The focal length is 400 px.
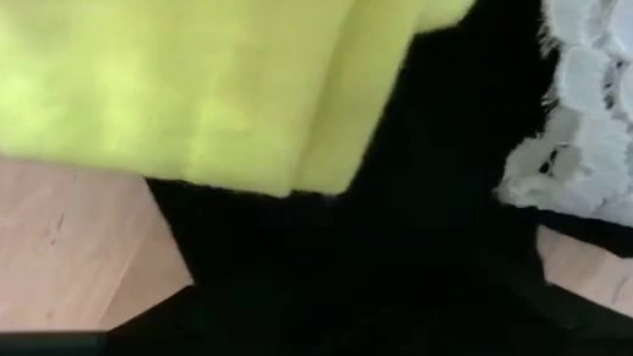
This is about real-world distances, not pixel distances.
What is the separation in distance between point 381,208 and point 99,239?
62mm

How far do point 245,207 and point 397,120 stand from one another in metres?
0.034

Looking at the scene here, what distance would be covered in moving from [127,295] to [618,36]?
0.107m

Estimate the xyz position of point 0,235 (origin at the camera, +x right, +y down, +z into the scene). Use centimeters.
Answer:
(-7.1, 1.3, 8.8)

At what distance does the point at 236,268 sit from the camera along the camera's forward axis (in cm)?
8.0

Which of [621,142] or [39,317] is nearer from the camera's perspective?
[621,142]

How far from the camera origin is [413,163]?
7.8 cm

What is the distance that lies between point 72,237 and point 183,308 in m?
0.040

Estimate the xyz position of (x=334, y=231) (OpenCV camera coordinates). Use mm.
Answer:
(4, 11, 80)

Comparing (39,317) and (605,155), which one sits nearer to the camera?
(605,155)

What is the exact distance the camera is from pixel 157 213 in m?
0.084

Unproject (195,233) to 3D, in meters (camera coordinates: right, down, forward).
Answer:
(-0.025, 0.011, 0.080)

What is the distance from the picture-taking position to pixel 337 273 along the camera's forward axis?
0.269 feet

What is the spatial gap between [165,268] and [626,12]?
0.098 metres

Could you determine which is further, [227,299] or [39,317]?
[39,317]

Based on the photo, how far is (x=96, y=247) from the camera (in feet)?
0.287

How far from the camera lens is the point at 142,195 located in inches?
3.31

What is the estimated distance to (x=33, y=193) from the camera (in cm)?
8.5

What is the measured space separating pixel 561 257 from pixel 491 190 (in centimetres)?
2.2

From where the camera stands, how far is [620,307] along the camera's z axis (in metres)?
0.087

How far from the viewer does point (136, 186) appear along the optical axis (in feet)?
0.274
